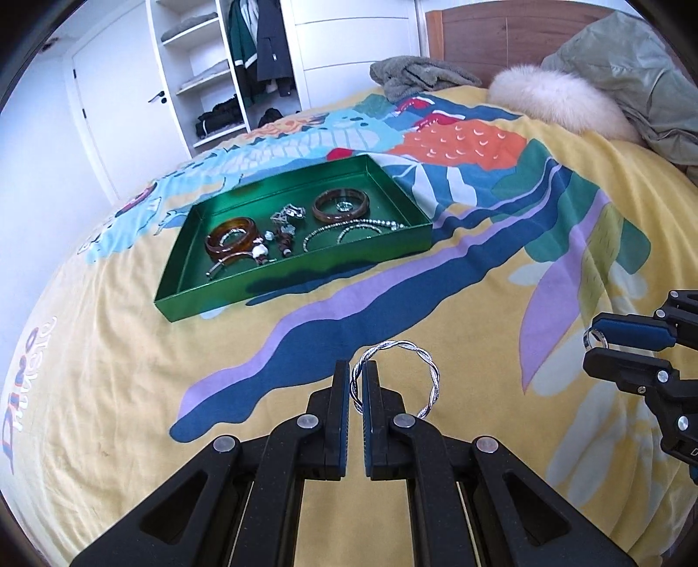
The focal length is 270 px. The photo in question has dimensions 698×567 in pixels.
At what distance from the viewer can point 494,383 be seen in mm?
170

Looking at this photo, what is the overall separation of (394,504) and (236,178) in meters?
0.57

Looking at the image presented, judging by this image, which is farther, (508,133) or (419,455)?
(508,133)

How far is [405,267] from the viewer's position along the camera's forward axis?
0.26 metres

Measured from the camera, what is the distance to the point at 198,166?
2.117ft

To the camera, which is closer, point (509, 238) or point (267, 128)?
point (509, 238)

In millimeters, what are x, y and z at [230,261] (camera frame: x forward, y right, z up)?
(298, -151, 43)

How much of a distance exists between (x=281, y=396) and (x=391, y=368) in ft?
0.28

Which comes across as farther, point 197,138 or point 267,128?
point 197,138

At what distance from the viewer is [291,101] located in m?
1.37

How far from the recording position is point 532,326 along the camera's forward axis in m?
0.19

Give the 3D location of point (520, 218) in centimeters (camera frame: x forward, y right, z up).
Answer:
(26.9, 19.8, 9.5)

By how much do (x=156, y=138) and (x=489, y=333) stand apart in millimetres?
1839

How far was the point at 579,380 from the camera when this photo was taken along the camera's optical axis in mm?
147

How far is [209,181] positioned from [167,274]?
365mm

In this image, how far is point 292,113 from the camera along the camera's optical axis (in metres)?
1.43

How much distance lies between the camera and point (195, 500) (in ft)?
0.15

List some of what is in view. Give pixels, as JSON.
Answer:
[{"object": "twisted silver bangle", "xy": [429, 374]}, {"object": "yellow dinosaur bedspread", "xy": [108, 383]}]
